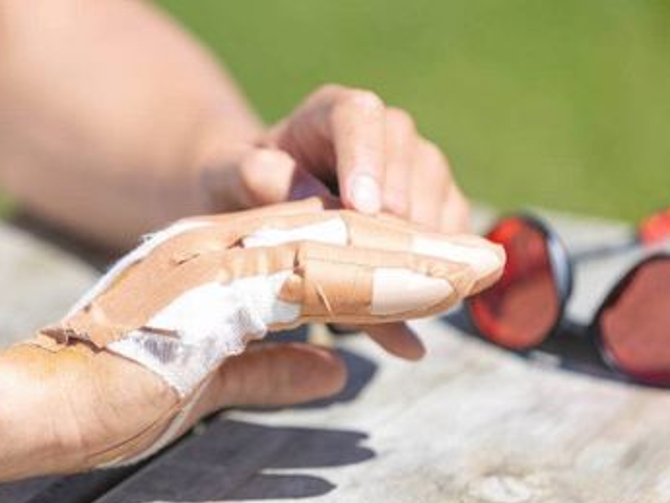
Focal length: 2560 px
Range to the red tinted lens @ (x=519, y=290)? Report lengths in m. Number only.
1.009

